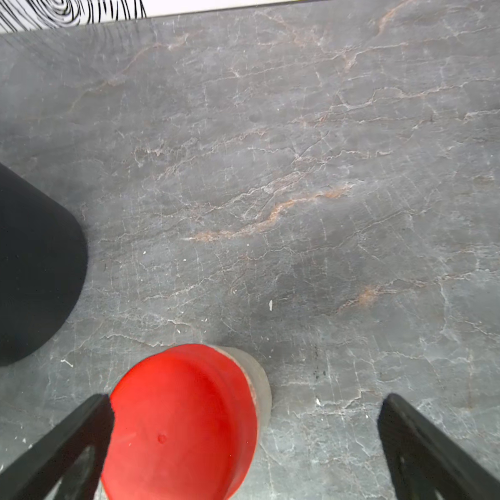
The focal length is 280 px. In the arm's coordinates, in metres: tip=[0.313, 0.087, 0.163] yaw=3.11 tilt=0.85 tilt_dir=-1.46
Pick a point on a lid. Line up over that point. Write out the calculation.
Lid: at (179, 424)
Spot straight below the gripper: (278, 384)
Gap right in the picture ~ -0.034 m
Gap up in the picture ~ -0.009 m
Picture right, in the arm's axes = (cos(yaw), sin(yaw)) = (cos(3.11), sin(3.11)) = (-1.000, 0.032)
Picture up, in the arm's axes = (-sin(yaw), cos(yaw)) = (-0.032, -1.000)
Move = gap right * picture right + gap up * picture up = -0.034 * (-1.000, 0.032) + (-0.009) * (-0.032, -1.000) = (0.034, 0.008) m
Target = tip + move = (0.313, 0.087) + (0.034, 0.008) = (0.347, 0.095) m
Length of the move = sqrt(0.034**2 + 0.008**2) = 0.035 m
Lined up already (within 0.02 m)? 0.035 >= 0.02, so no
